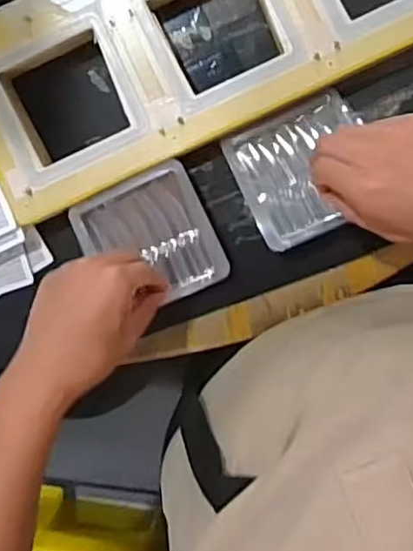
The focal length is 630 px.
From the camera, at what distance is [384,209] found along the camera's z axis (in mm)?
377

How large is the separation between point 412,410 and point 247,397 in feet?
0.540

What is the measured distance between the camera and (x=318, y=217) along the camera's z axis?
494 mm

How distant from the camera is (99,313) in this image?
0.425m

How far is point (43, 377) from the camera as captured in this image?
0.417 m

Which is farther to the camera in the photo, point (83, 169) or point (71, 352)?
point (83, 169)

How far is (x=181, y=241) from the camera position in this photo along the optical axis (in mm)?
517

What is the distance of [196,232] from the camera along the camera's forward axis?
0.516 metres

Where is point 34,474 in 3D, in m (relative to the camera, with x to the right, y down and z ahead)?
(-0.105, 0.117, 0.413)

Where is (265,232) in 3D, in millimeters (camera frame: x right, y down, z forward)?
(46, -36, 496)

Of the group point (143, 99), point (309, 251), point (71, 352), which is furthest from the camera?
point (309, 251)

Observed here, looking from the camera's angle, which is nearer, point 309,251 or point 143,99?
point 143,99

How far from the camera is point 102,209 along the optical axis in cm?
52.0

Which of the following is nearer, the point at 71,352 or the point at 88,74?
the point at 71,352

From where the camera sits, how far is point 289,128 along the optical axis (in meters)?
0.499

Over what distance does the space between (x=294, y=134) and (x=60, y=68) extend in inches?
8.29

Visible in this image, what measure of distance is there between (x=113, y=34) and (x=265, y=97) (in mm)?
131

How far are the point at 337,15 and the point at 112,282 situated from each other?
267mm

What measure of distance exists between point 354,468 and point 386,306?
8.70 inches

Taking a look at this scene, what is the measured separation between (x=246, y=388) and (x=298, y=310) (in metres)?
0.101

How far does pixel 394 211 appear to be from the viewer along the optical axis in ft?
1.233

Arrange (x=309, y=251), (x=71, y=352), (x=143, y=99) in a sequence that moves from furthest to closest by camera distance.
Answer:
(x=309, y=251)
(x=143, y=99)
(x=71, y=352)

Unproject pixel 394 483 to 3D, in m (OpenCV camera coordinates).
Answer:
(0.077, 0.082, 0.282)
